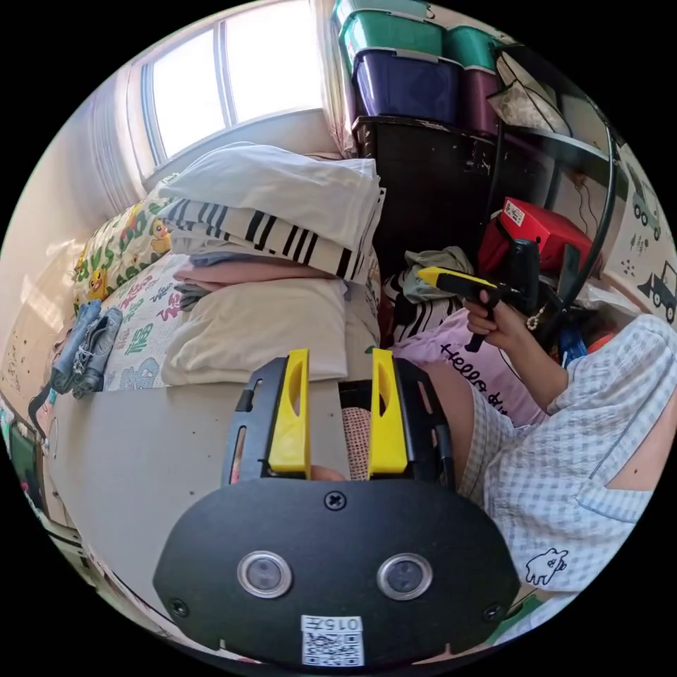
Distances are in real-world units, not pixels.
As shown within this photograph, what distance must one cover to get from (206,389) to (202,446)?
0.110m

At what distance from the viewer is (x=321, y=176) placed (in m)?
0.308

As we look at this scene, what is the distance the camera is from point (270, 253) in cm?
36.3

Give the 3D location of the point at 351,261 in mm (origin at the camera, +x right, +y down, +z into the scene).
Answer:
(21, -170, 388)

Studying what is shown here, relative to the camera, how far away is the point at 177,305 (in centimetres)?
49.9

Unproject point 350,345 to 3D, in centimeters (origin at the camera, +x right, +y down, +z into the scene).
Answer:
(1.9, 0.3, 39.6)

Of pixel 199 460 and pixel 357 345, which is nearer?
pixel 199 460

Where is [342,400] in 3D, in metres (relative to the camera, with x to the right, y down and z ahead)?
(0.002, 0.087, 0.299)

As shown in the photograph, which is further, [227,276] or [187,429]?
[227,276]

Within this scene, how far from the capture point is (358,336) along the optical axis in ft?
1.401

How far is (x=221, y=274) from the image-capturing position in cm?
41.7

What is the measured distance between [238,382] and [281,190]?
36.8cm

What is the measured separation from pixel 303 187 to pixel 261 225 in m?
0.108

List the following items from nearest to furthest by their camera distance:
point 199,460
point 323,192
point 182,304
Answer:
point 199,460 < point 323,192 < point 182,304

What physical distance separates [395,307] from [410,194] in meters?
0.587

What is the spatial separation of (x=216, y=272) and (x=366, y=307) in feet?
1.329

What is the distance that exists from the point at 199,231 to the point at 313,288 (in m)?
0.280

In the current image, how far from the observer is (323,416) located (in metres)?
0.280

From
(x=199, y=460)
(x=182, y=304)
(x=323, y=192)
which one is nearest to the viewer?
(x=199, y=460)

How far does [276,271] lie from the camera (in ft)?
1.330

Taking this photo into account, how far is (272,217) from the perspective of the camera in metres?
0.328

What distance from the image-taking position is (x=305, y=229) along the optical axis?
1.157 ft

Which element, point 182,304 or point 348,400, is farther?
point 182,304
